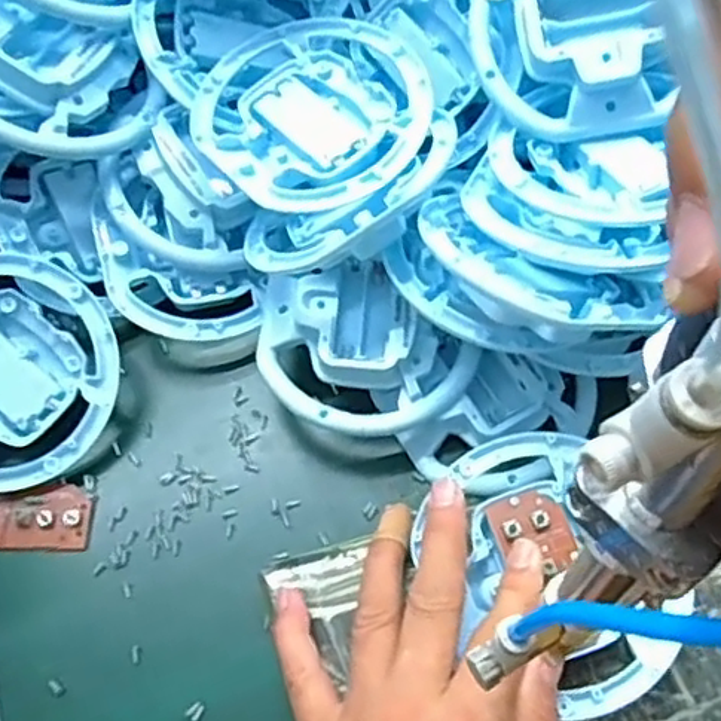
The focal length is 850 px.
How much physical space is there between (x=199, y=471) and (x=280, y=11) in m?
0.237

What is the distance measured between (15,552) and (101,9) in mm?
247

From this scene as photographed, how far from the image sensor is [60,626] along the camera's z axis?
37.2cm

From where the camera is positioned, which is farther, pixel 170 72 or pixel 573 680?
pixel 170 72

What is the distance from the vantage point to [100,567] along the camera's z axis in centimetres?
38.1

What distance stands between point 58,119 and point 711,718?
1.203 ft

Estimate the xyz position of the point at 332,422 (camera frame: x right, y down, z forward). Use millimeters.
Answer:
(-12, 27, 371)

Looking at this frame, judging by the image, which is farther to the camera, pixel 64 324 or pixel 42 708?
pixel 64 324

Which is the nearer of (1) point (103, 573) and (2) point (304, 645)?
(2) point (304, 645)

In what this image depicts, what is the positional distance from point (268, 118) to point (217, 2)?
85 millimetres

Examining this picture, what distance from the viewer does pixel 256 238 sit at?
384 mm

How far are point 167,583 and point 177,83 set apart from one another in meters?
0.226

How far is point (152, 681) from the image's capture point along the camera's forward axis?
362mm

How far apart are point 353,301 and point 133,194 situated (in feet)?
0.436

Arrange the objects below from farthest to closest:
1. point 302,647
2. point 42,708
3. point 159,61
point 159,61 > point 42,708 > point 302,647

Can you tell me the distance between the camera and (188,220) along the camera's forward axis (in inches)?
15.98

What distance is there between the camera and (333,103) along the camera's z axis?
38.9 centimetres

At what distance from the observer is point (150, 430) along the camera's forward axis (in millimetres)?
405

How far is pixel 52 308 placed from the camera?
404mm

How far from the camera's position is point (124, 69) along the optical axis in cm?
40.8

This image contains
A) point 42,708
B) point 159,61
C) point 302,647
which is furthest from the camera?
point 159,61

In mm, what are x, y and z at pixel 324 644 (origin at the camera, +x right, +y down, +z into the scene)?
(-14, 111, 335)

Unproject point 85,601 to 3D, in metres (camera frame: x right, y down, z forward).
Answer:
(-0.119, 0.104, 0.375)
